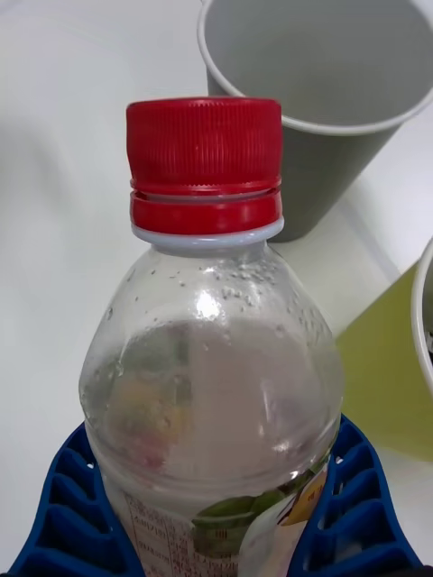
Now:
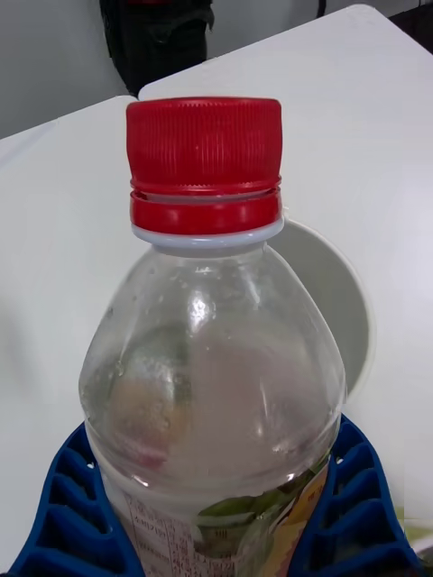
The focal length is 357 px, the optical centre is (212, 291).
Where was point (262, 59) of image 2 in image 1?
out of view
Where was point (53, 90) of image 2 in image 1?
out of view
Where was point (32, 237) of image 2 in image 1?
[60, 69]
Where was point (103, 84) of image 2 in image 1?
out of view
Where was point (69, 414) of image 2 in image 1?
[104, 223]
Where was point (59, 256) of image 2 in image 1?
[88, 87]
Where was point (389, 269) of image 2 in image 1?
[420, 117]
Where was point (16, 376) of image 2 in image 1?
[49, 189]
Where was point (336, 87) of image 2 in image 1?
out of view
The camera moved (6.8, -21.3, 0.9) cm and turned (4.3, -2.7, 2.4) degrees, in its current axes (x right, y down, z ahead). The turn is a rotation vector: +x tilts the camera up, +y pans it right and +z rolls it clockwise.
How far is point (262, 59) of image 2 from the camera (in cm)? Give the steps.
Match in image 1: out of view, so can't triangulate
Depth by eye ≈ 75.9 cm
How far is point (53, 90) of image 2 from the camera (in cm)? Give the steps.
Match in image 1: out of view, so can't triangulate
Depth by eye ≈ 117.1 cm
